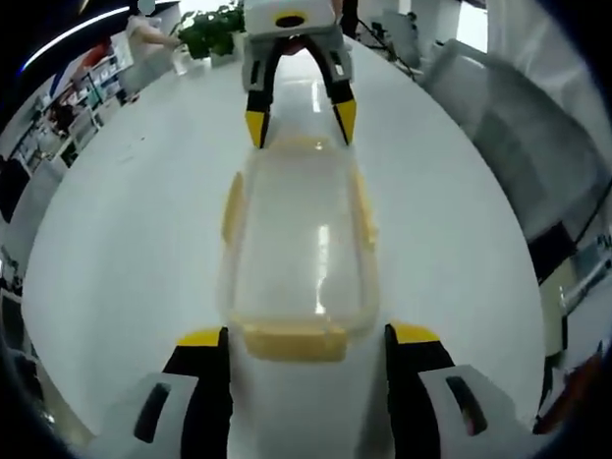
### The point at (301, 347) and the point at (352, 83): which one is nearer to the camera?
point at (301, 347)

### Estimate the distance that separates the point at (462, 221) and the point at (361, 65). Give it in cm. Digits only.
50.5

### Does the gap between the lens and the point at (247, 146) exceed 16cm? Answer yes or no.
Yes

### From the camera's point of view, is the point at (361, 65) or the point at (462, 221) farther away?
point at (361, 65)

### Tell me which of the point at (227, 102) and the point at (362, 251) sits nearer to the lens.
point at (362, 251)

### Judging from the image, how far is the point at (301, 347) from the point at (227, 102), in cm? Digits only.
38.6

